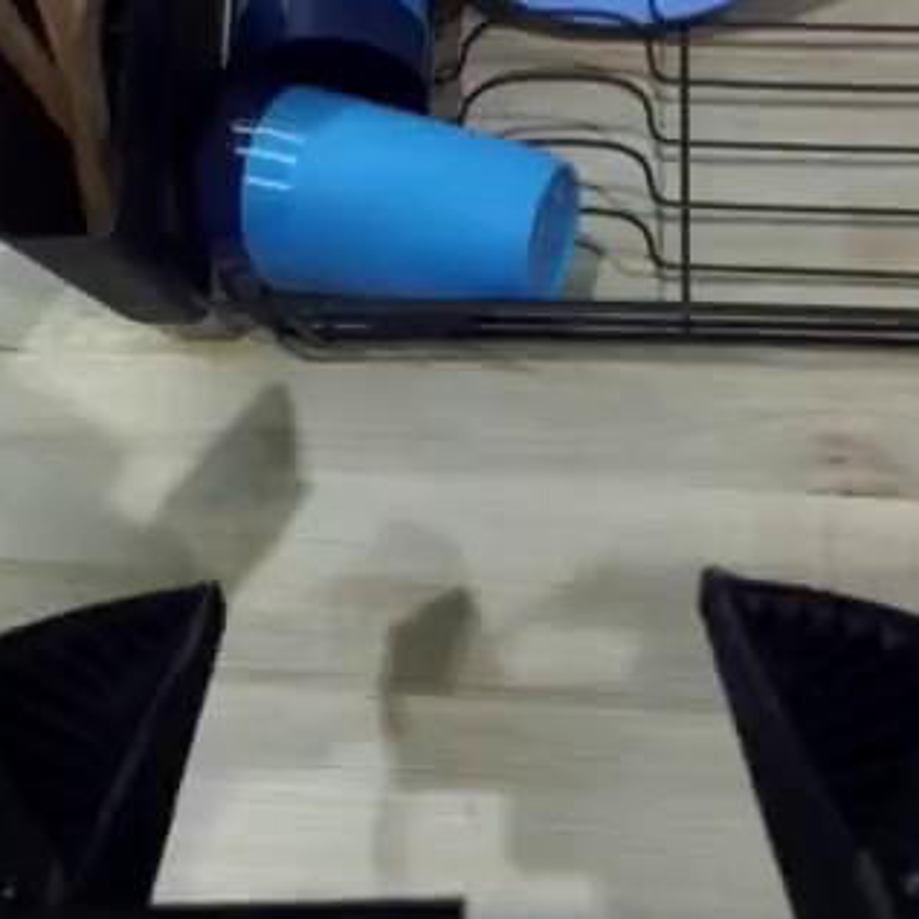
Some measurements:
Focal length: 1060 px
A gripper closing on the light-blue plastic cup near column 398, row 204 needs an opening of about 6.1 centimetres.
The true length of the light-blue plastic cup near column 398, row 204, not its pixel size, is 11.9 centimetres.
